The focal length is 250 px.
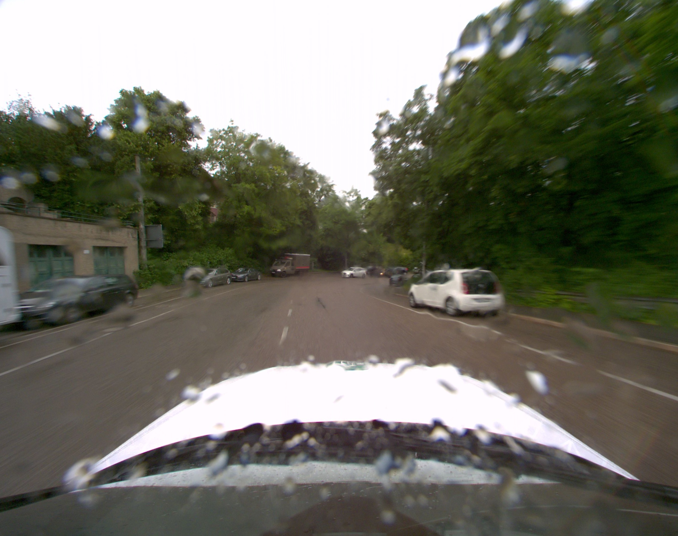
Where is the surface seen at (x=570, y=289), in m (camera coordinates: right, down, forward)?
(7.18, 0.71, 8.05)

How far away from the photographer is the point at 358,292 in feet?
53.4

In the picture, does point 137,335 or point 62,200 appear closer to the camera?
point 137,335

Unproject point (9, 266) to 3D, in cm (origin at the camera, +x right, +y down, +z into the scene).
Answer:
(-790, 1, 599)

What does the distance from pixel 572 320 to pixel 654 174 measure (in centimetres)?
584

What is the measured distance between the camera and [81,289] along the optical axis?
8.43m

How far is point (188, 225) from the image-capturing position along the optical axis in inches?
922

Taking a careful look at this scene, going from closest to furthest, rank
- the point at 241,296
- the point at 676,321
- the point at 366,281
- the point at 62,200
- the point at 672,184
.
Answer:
1. the point at 676,321
2. the point at 672,184
3. the point at 241,296
4. the point at 62,200
5. the point at 366,281

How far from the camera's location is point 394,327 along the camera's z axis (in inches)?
248

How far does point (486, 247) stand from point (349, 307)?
7.49 m

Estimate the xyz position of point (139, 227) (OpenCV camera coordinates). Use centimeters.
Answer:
(-1478, -281, 1832)

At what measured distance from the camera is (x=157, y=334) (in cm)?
637

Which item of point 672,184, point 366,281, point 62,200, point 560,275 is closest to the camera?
point 672,184

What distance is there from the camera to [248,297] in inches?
534

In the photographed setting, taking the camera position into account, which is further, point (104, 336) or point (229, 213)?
point (229, 213)

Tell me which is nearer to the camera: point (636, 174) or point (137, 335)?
point (137, 335)

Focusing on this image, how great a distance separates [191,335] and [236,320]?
60.1 inches

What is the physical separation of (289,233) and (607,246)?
1127 inches

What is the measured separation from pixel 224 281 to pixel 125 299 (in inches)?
427

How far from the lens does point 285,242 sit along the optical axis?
3271cm

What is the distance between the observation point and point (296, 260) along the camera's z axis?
111 feet

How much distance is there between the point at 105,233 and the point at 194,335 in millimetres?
14776

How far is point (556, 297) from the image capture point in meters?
8.10
